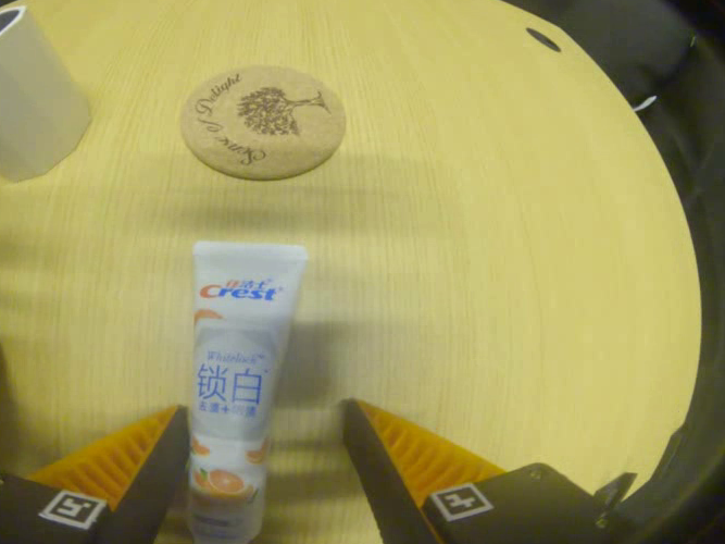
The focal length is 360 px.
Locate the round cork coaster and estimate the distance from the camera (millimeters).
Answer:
(263, 120), 170 millimeters

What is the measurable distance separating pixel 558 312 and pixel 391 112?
173 millimetres

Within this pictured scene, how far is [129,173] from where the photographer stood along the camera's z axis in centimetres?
14.7

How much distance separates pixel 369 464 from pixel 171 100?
238 mm

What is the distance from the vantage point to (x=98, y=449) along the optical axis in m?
0.079

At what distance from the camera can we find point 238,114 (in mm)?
167

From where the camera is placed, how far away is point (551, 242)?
0.208 m

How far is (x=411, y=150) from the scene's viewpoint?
0.639ft

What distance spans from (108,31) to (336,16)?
0.201 metres

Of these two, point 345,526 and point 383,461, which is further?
point 345,526

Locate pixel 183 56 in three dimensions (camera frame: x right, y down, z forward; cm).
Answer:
(-11.1, -17.5, 17.7)

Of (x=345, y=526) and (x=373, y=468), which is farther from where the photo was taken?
(x=345, y=526)

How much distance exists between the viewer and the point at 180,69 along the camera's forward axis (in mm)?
173

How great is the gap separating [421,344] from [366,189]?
0.092 m

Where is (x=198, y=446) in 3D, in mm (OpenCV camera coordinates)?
(-59, 78, 109)

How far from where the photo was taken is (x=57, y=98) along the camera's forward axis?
4.08 inches

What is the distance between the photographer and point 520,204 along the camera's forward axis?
0.681 ft

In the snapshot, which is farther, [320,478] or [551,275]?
[551,275]
